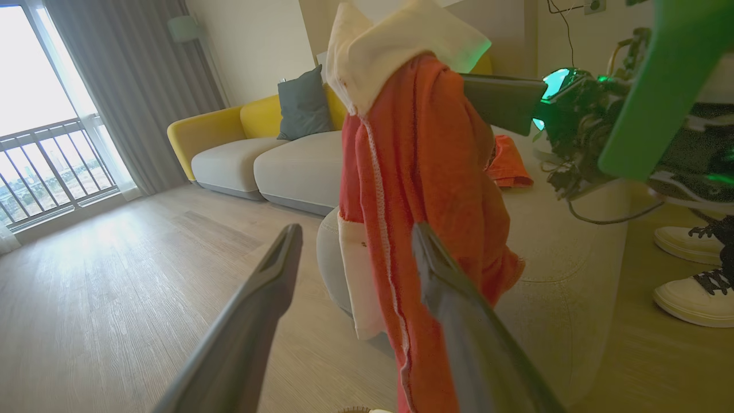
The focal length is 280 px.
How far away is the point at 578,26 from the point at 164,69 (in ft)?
11.264

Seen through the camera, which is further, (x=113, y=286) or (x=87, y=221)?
(x=87, y=221)

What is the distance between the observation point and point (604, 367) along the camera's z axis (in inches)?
21.72

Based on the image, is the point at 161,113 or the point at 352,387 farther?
the point at 161,113

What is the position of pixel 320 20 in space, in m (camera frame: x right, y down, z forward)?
(-0.332, -1.347, 2.103)

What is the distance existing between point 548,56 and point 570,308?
1350 millimetres

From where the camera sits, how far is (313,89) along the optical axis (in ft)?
5.751

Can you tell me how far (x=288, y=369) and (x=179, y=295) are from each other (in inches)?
26.58

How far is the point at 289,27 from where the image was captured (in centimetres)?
212.6

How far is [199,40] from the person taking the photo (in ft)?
9.748

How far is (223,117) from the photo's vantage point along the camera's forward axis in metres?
2.532

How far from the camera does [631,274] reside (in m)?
0.747

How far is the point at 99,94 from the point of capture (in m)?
2.478

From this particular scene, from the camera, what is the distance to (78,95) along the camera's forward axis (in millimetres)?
2428

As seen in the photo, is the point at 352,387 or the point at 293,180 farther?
the point at 293,180

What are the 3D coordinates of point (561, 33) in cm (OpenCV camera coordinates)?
(87.1, -73.1, 120.5)

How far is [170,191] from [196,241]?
1.675 meters
